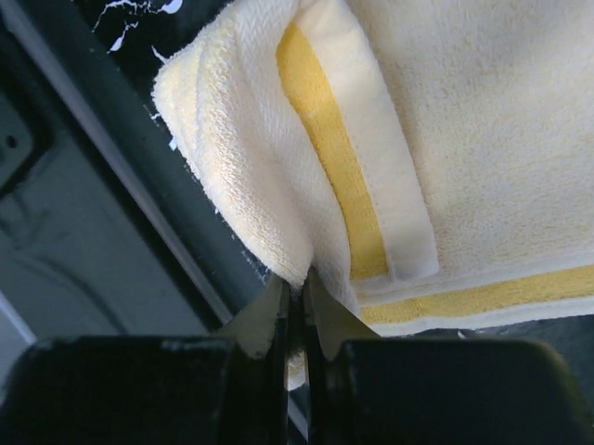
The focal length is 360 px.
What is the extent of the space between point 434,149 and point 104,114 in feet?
0.48

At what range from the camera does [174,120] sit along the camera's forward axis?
12.3 cm

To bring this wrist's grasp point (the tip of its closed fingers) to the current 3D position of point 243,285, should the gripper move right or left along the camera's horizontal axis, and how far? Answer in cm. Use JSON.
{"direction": "left", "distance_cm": 2.5}

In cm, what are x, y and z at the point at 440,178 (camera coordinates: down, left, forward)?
(-1.7, -4.8, 12.5)

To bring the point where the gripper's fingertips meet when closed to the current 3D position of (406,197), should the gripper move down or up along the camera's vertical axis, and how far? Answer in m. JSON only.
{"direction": "up", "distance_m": 0.030}

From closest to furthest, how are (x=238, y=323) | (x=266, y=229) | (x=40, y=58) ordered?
(x=238, y=323)
(x=266, y=229)
(x=40, y=58)

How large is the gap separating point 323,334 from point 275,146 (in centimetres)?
6.5

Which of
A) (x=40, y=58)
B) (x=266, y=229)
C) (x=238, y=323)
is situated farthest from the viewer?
(x=40, y=58)

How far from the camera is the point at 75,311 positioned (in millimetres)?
207

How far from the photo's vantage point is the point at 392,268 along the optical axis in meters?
0.14

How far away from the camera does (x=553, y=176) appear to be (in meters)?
0.11

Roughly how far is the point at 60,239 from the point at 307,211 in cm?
14.8

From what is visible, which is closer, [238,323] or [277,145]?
[238,323]

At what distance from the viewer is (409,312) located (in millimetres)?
145

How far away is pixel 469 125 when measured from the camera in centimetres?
11.7

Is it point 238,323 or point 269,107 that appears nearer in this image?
point 238,323

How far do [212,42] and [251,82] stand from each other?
15 millimetres

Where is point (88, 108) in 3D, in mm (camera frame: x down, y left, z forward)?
(-56, 100, 170)

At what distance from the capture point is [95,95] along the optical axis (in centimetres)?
16.7

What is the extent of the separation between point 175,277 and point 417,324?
117 mm

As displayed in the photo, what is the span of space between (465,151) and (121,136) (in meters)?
0.15

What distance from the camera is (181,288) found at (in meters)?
0.18

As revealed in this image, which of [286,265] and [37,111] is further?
[37,111]

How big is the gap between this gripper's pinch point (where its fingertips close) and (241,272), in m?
0.03

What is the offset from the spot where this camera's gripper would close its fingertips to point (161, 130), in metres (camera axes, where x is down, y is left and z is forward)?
(-0.062, 0.060, 0.011)

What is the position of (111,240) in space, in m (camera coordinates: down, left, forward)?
(0.007, 0.097, 0.186)

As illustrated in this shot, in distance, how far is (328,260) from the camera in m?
0.13
